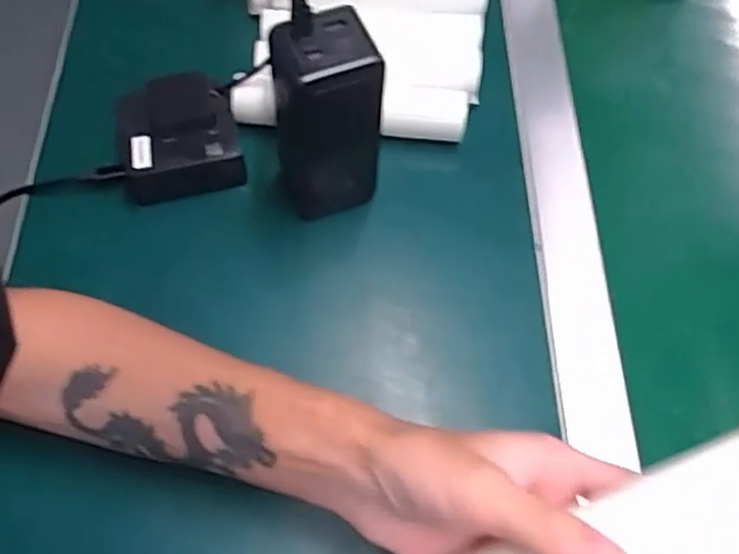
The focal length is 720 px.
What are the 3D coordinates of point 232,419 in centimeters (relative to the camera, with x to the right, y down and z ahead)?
(-6.5, 6.8, 33.7)

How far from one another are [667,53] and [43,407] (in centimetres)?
58.2

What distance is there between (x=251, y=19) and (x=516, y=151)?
0.824ft

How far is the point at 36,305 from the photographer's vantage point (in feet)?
1.197

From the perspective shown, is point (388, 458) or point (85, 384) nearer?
point (388, 458)

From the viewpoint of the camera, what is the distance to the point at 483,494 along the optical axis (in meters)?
0.278

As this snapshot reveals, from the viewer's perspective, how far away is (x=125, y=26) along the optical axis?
638 millimetres

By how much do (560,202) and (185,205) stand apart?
474 millimetres

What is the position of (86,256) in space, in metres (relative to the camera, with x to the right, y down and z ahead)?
(-0.201, -0.015, 0.506)

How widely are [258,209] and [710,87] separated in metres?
0.367

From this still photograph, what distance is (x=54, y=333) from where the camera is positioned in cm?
35.6

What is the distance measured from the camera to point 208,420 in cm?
34.0

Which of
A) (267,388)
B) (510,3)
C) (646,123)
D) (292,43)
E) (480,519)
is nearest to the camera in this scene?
(480,519)

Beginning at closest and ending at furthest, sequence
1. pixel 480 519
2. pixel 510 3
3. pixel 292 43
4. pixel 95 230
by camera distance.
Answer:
1. pixel 480 519
2. pixel 292 43
3. pixel 95 230
4. pixel 510 3

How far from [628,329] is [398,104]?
2.454ft

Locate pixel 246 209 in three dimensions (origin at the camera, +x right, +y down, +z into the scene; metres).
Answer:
(-0.088, -0.048, 0.509)

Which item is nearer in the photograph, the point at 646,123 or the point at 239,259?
the point at 239,259

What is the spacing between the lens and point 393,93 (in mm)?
508

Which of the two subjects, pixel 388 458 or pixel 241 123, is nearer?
pixel 388 458

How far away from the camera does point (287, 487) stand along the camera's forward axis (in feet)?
1.114

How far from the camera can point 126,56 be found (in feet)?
2.164

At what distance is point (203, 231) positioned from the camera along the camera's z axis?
1.667 feet

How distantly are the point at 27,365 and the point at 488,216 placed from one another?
0.304 meters
